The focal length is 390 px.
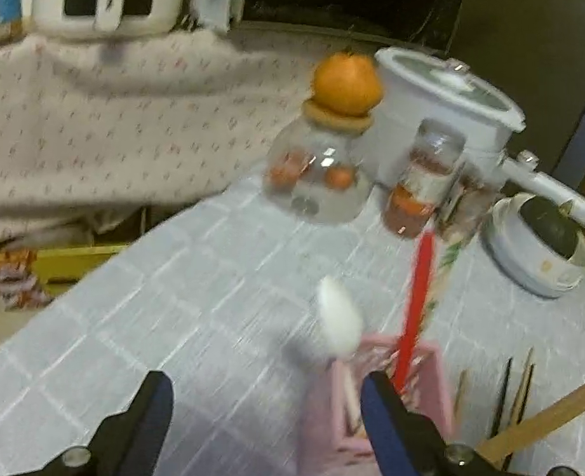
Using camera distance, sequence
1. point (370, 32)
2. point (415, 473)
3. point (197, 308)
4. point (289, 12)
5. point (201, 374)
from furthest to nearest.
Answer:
point (370, 32), point (289, 12), point (197, 308), point (201, 374), point (415, 473)

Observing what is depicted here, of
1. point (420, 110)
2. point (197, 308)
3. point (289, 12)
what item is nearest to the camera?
point (197, 308)

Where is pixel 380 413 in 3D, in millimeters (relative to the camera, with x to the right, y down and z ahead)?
(25, 48, 98)

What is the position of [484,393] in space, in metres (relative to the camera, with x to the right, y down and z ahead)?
(0.195, 0.148, 0.333)

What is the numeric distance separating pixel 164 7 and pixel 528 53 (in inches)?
28.66

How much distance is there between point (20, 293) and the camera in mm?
520

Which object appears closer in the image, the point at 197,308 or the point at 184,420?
the point at 184,420

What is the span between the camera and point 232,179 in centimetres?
65.3

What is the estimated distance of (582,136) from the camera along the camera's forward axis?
61.8 centimetres

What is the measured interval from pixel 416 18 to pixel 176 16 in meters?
0.405

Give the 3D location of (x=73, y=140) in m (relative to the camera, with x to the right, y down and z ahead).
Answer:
(-0.318, -0.153, 0.502)

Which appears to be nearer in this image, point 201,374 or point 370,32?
point 201,374

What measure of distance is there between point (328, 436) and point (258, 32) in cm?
56.2

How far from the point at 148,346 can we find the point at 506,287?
1.436 ft

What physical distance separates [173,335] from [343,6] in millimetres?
530

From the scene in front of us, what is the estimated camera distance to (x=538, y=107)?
0.692m

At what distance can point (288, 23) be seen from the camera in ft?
1.701

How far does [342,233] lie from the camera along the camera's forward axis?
0.467 m

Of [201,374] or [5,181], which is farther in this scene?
[5,181]

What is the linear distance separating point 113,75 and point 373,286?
0.447 meters

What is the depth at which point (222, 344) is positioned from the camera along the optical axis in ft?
1.041

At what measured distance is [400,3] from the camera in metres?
0.562

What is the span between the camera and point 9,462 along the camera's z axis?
0.630 ft
